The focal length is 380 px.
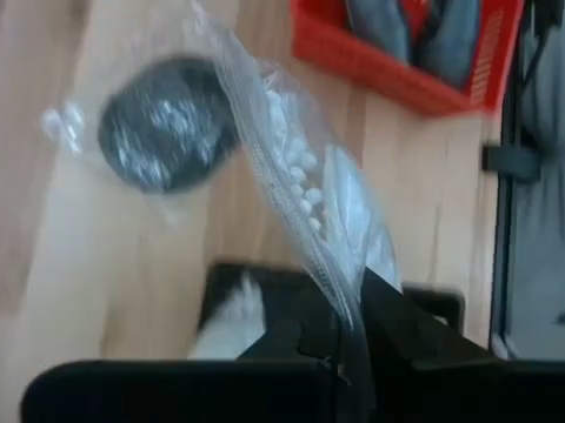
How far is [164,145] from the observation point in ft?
0.78

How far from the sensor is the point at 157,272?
0.785ft

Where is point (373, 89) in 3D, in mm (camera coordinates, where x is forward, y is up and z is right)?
(283, 92, 69)

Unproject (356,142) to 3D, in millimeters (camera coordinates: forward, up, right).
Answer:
(280, 51, 55)

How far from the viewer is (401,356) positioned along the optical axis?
5.9 centimetres

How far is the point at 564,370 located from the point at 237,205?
23.0 centimetres

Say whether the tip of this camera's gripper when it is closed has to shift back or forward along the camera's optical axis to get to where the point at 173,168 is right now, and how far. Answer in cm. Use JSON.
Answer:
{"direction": "forward", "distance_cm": 13.0}

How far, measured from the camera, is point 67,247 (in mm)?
229

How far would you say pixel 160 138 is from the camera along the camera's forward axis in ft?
0.78

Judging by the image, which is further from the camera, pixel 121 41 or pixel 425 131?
pixel 425 131

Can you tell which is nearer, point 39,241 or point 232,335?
point 232,335

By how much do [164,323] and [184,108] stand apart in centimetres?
13.4

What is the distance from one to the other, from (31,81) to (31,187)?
0.06 metres

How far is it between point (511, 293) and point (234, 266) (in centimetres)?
23.9

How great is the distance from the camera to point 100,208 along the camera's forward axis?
23.6 cm

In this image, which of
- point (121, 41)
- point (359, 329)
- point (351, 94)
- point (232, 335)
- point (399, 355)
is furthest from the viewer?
point (351, 94)

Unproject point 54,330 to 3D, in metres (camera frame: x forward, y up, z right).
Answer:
(0.224, -0.068, -0.128)

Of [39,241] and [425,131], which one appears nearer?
[39,241]

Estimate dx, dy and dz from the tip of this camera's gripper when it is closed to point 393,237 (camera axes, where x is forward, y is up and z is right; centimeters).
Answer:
(17.1, 0.0, 6.5)

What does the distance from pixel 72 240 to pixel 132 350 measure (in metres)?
0.07

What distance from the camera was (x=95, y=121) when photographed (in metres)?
0.24

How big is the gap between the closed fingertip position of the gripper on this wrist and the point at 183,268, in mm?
157

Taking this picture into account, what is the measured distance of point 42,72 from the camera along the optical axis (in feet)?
0.77

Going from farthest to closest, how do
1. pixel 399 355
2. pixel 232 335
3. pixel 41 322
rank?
pixel 41 322 > pixel 232 335 > pixel 399 355

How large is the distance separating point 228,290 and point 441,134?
0.21 metres

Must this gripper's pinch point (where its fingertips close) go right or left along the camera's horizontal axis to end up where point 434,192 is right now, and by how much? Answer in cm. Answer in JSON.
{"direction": "right", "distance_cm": 10.2}

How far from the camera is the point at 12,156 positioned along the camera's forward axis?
0.23 metres
